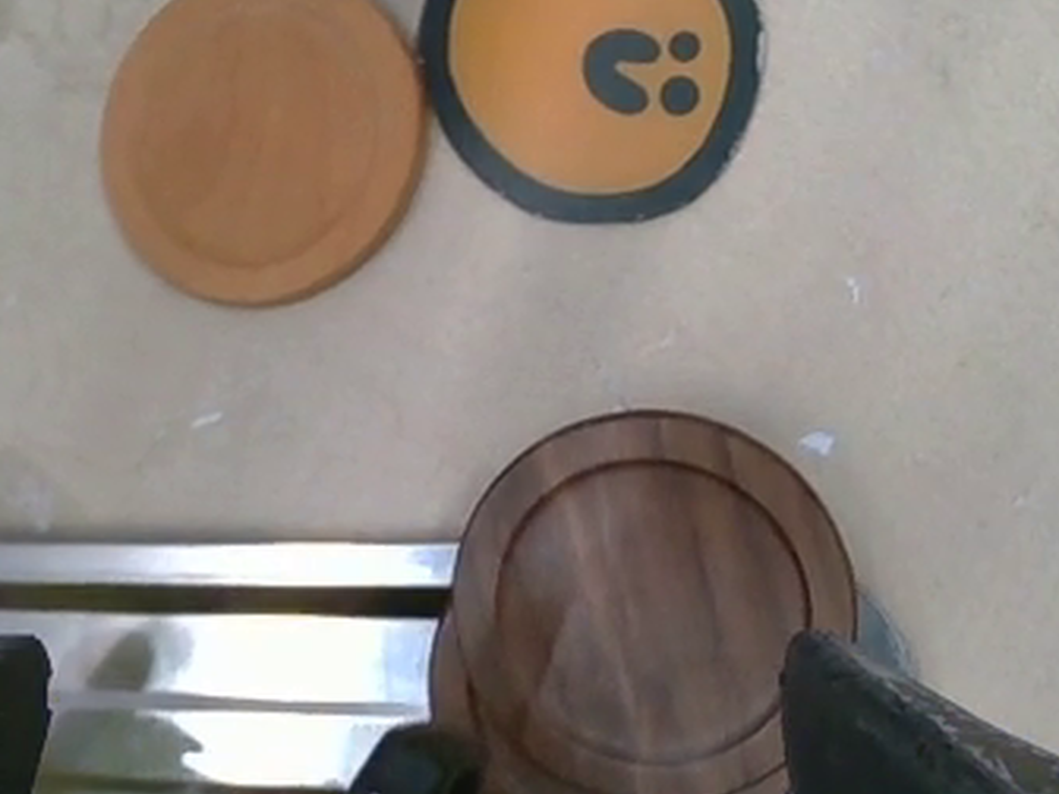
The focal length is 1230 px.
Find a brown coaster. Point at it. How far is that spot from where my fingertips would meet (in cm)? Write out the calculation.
Where the fingertips would meet: pixel (411, 668), depth ≈ 14.8 cm
Brown coaster: pixel (263, 133), depth ≈ 31.9 cm
Forward = object depth - fingertip depth = 31.9 - 14.8 = 17.1 cm
Right of the fingertips ≈ -4.8 cm
Down from the fingertips ≈ -11.0 cm
Straight-line distance = √(forward² + right² + down²) = √(17.1² + (-4.8)² + (-11.0)²) = 20.9 cm
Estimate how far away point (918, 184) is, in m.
0.29
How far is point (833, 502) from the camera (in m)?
0.29
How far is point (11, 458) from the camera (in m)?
0.34
